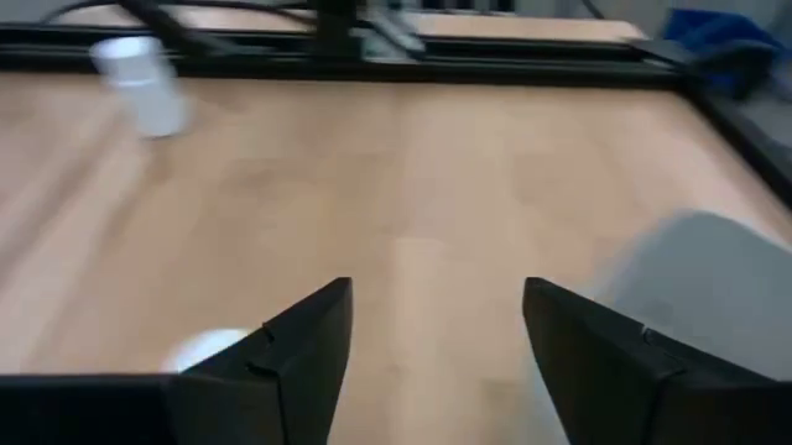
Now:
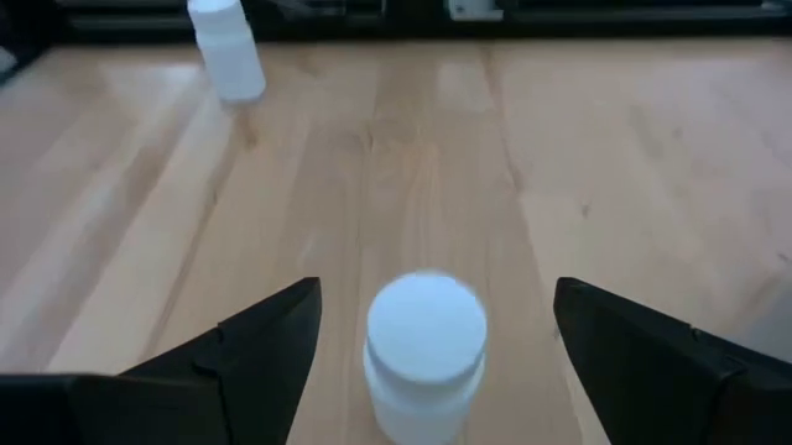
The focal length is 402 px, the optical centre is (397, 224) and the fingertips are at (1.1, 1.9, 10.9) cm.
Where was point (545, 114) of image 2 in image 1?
[438, 159]
